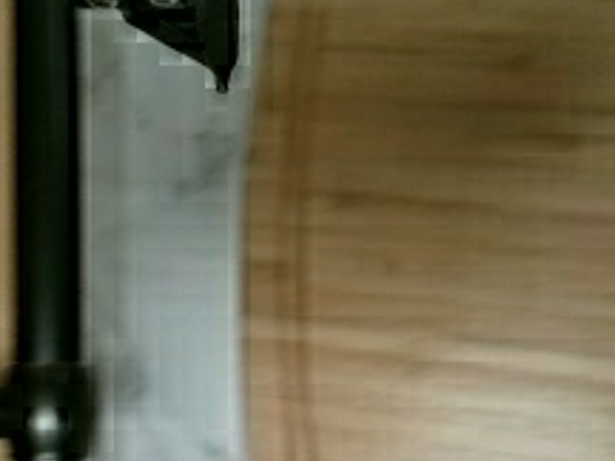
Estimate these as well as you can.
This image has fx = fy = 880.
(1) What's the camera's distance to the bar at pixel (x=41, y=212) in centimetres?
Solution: 26.5
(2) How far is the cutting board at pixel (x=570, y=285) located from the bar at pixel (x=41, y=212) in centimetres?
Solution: 18.0
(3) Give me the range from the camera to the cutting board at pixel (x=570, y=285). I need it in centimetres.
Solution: 31.0
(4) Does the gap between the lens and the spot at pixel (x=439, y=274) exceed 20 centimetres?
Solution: yes
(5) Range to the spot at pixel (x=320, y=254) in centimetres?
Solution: 32.3
